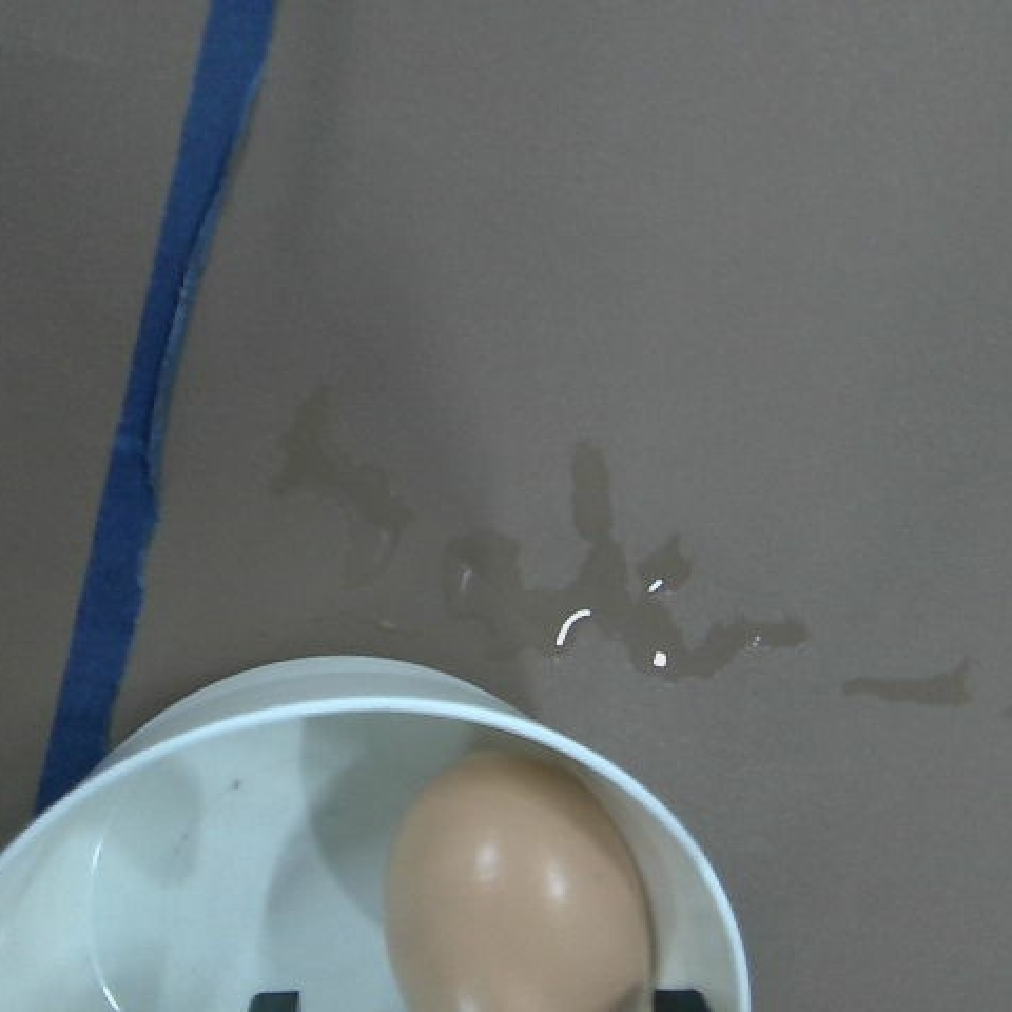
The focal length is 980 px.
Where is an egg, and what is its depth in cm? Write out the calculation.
Position in the image: (513, 886)
Opposite edges: (386, 881), (641, 881)
Apparent size = 641 - 386 = 255 px
Physical size: about 4.2 cm
Depth = focal length * physical size / apparent size = 980 * 4.2 / 255 = 16.1 cm
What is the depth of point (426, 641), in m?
0.180
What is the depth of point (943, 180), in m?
0.174
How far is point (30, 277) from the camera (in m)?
0.157
